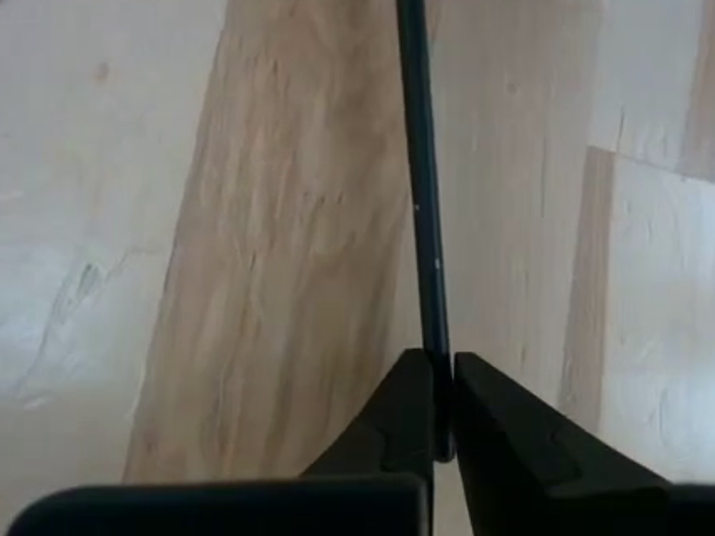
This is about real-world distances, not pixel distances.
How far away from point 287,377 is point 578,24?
11.3 cm

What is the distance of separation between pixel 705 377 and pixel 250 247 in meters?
0.119

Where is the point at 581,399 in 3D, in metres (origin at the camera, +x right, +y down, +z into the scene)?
(0.054, 0.031, 0.124)

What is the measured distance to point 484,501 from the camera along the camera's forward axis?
0.257 ft

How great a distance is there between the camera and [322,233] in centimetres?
11.5

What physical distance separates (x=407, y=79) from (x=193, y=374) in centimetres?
7.5

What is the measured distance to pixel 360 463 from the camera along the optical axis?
62 millimetres

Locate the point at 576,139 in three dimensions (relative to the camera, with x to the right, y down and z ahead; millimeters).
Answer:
(55, -32, 132)

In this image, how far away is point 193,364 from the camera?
10.7 centimetres

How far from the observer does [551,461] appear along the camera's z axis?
0.061 meters

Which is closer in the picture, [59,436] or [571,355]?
[59,436]

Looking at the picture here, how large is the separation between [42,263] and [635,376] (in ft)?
0.432

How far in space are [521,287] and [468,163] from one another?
0.103 feet

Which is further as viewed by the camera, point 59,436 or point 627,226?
point 627,226

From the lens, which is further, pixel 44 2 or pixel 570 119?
pixel 570 119

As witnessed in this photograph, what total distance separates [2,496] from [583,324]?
0.123 m

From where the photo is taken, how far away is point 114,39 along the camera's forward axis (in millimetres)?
110

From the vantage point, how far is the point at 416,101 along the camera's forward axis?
0.115m

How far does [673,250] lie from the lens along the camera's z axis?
0.443ft

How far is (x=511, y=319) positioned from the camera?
0.123 m

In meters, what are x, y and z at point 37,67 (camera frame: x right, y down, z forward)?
(-0.060, -0.037, 0.107)
